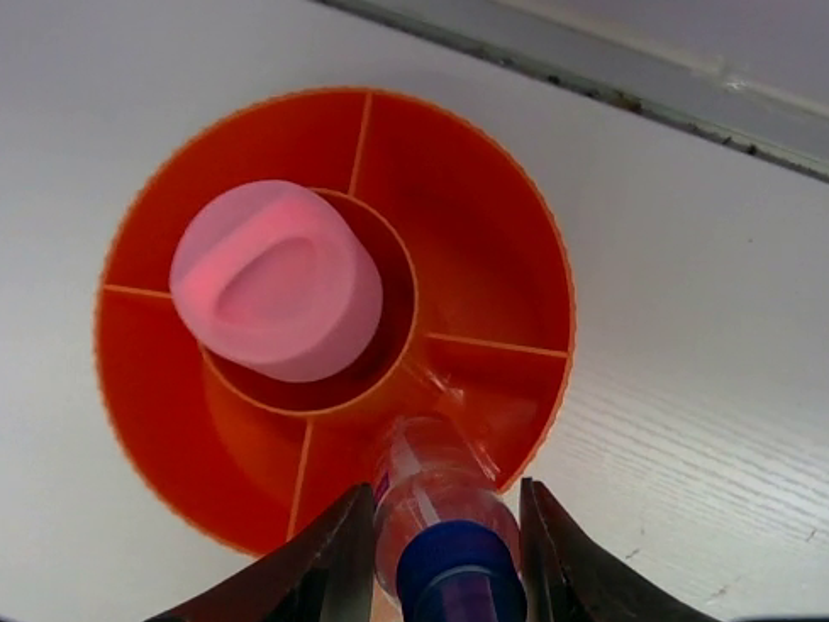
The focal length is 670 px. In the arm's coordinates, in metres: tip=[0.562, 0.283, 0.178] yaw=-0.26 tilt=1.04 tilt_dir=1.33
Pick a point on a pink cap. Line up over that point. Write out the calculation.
Pink cap: at (275, 287)
Where the gripper would land: (449, 498)
Offset right in the image ≈ -0.034 m
Offset up in the image ≈ 0.044 m
Image right, in the arm's axes = (cos(yaw), sin(yaw)) = (cos(-0.26), sin(-0.26)) = (0.966, -0.257)
Image up, in the arm's axes = (-sin(yaw), cos(yaw)) = (0.257, 0.966)
Move = offset right × image right + offset up × image up = -0.034 × (0.966, -0.257) + 0.044 × (0.257, 0.966) = (-0.022, 0.051) m
Target = tip + move = (0.562, 0.283) + (-0.022, 0.051) = (0.540, 0.334) m
Distance to move = √((-0.022)² + 0.051²) = 0.056 m
Lined up before moving (within 0.02 m)? 0.056 ≥ 0.02, so no
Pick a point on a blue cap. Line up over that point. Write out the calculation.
Blue cap: at (460, 588)
Where the gripper would land: (449, 498)
Offset right in the image ≈ 0.005 m
Offset up in the image ≈ -0.016 m
Image right, in the arm's axes = (cos(yaw), sin(yaw)) = (cos(-0.26), sin(-0.26)) = (0.966, -0.257)
Image up, in the arm's axes = (-sin(yaw), cos(yaw)) = (0.257, 0.966)
Move = offset right × image right + offset up × image up = 0.005 × (0.966, -0.257) + (-0.016) × (0.257, 0.966) = (0.001, -0.017) m
Target = tip + move = (0.562, 0.283) + (0.001, -0.017) = (0.563, 0.266) m
Distance to move = √(0.001² + (-0.017)²) = 0.017 m
Lined up before moving (within 0.02 m)? 0.017 < 0.02, so yes
